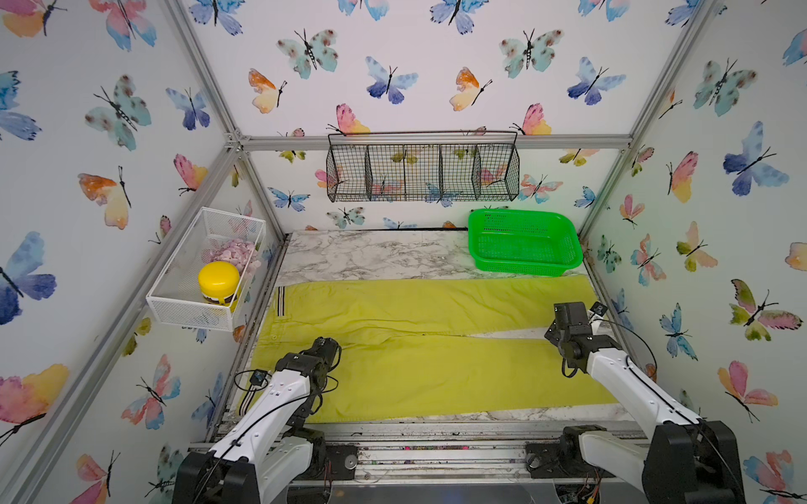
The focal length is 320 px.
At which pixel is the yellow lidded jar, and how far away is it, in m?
(218, 281), 0.642 m
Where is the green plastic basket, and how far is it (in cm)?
(525, 242), 121.5 cm
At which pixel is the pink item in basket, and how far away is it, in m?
(243, 254), 0.701 m
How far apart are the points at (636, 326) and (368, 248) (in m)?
0.930
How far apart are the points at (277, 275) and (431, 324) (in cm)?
57.5
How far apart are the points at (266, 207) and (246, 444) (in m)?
0.880
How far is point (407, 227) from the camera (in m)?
1.273
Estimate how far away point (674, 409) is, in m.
0.453
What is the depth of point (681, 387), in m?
0.807
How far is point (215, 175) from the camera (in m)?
0.834
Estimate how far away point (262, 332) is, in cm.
97.2
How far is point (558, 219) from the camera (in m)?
1.165
